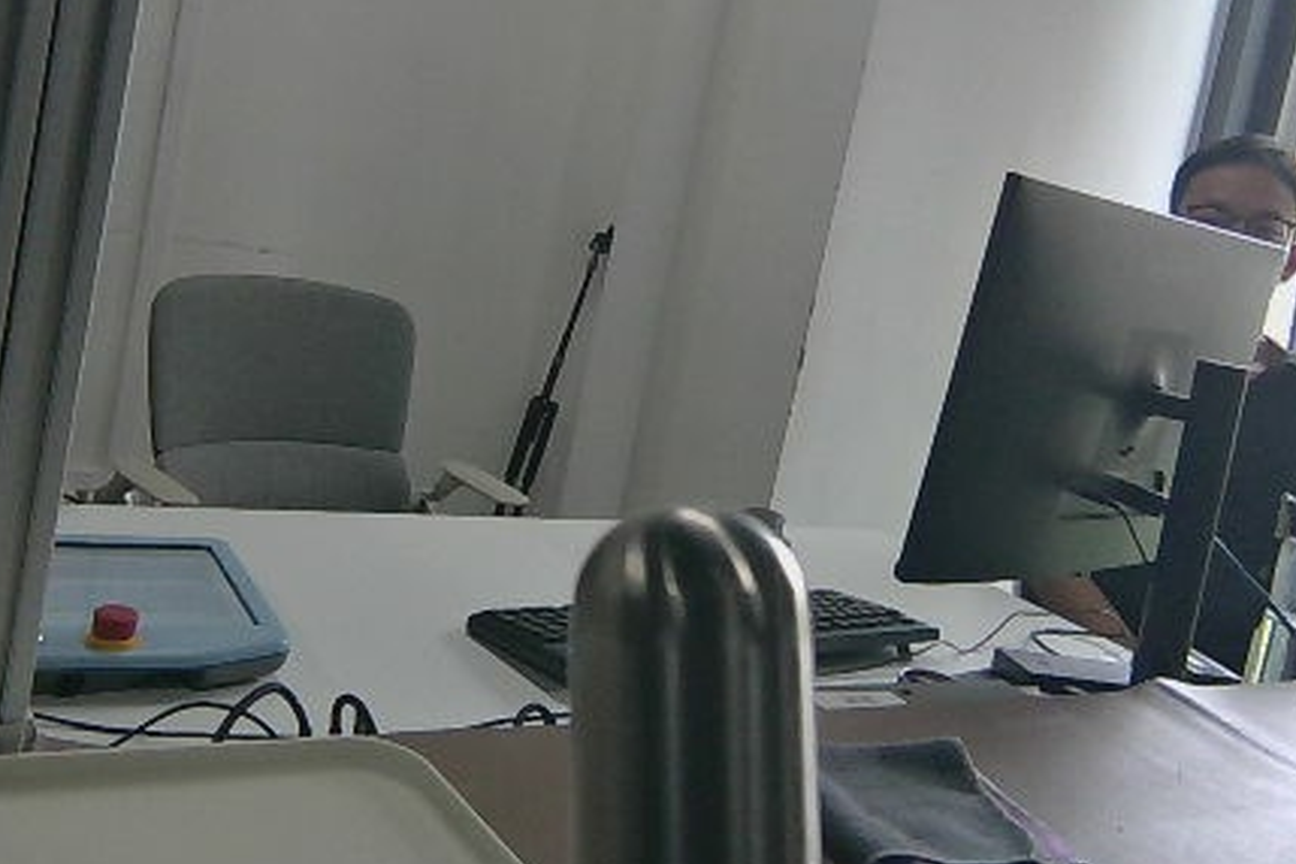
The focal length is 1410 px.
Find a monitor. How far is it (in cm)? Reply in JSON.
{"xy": [1113, 324], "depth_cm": 115.8}
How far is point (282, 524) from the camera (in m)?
1.358
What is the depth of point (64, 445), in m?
0.566
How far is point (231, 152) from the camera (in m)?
2.590
